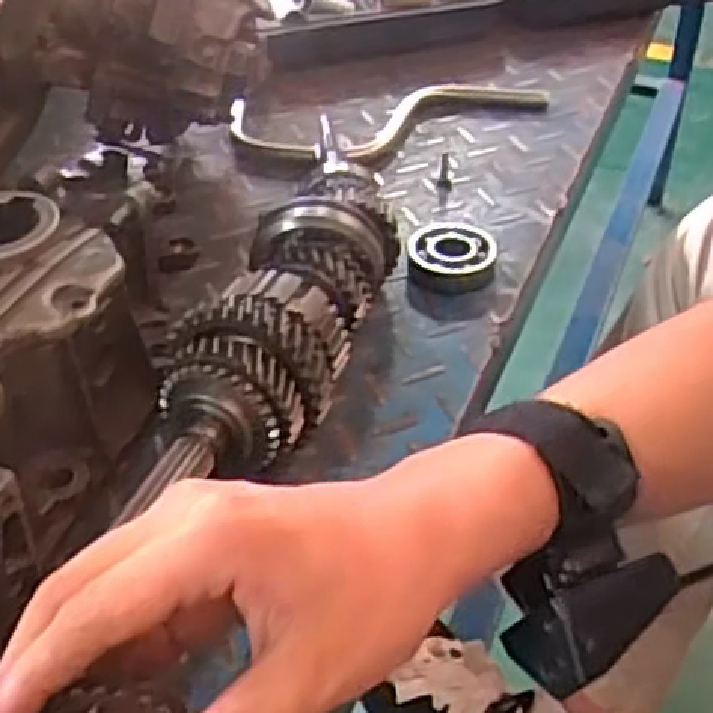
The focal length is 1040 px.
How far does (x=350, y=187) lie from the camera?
576mm

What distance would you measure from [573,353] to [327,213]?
82.5cm

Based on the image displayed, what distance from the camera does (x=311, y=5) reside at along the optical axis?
2.673 ft

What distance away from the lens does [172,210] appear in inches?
26.14

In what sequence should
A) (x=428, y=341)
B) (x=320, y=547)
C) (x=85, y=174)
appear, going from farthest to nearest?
(x=85, y=174) > (x=428, y=341) > (x=320, y=547)

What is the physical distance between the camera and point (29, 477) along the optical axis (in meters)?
0.452

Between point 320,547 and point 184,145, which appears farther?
point 184,145

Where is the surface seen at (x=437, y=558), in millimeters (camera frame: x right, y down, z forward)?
(25, 62, 329)

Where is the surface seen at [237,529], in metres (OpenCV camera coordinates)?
(-0.033, 0.048, 0.295)

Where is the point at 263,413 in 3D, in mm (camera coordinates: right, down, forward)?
(-40, 24, 444)

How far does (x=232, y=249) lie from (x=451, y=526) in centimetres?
33.2

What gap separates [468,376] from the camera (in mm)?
539

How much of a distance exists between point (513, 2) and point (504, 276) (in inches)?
14.42

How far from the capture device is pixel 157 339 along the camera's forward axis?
1.753ft

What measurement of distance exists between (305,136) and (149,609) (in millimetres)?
510

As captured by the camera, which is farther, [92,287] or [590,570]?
[92,287]

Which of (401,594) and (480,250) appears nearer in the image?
(401,594)

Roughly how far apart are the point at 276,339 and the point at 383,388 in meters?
0.097

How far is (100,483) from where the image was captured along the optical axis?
0.473 metres

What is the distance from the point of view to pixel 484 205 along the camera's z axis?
0.672 m

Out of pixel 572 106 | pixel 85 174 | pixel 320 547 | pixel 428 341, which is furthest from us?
pixel 572 106

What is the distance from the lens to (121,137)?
0.687 meters

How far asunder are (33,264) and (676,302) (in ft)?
1.459
